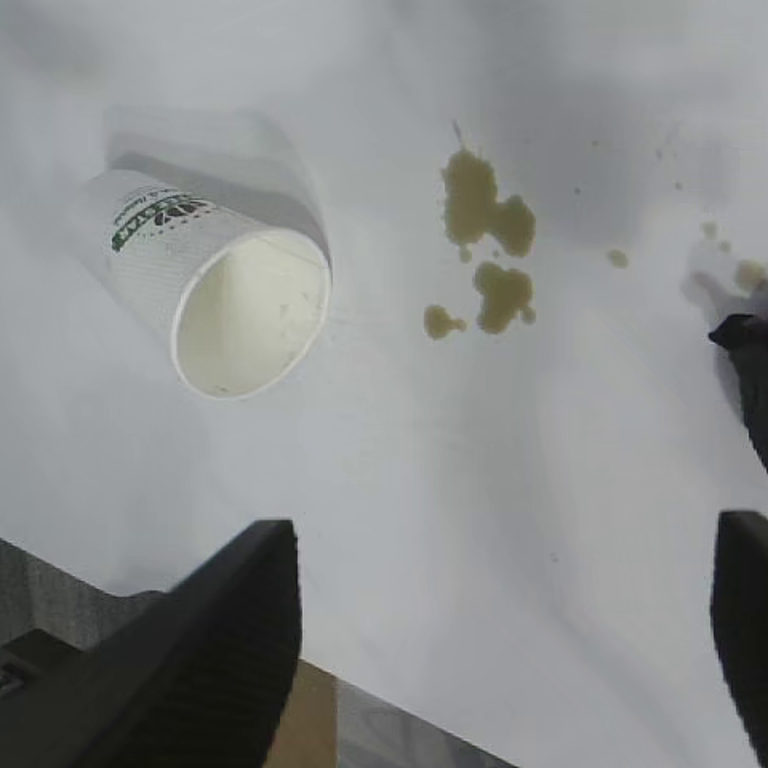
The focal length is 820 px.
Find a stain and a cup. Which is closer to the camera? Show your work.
Stain: pixel (508, 292), depth ≈ 35.3 cm
Cup: pixel (231, 288), depth ≈ 42.4 cm
Compare the depths: 35.3 < 42.4
Closer: stain
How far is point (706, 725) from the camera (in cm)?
35.7
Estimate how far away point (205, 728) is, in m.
0.087
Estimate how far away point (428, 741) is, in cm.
43.3
